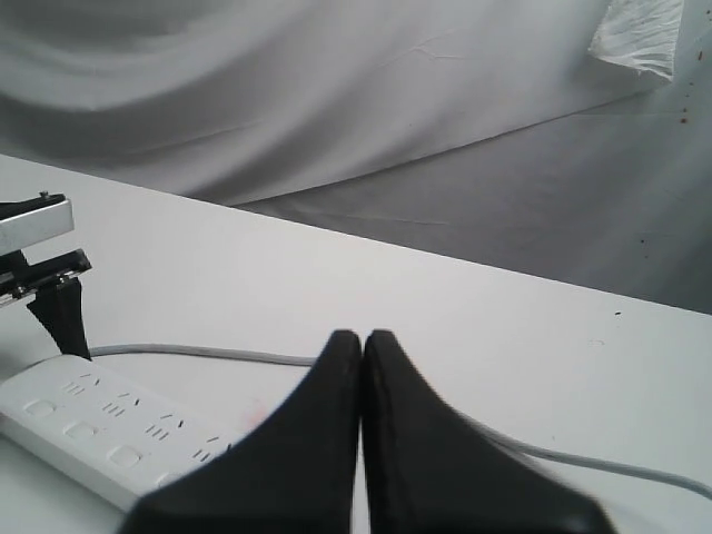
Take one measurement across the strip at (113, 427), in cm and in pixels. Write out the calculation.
Real span ≈ 7.7 cm
Edge pixels: (85, 486), (134, 384)
Apparent span = √((134 - 85)² + (486 - 384)²) = 113 px
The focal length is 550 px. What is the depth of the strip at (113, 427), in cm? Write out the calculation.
Depth = focal length × real span / apparent span = 550 × 7.7 / 113 = 37.5 cm
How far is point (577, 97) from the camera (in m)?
1.070
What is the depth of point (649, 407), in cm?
46.6
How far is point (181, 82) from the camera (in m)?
1.321
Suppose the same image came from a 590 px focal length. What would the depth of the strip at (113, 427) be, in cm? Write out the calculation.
Depth = focal length × real span / apparent span = 590 × 7.7 / 113 = 40.2 cm
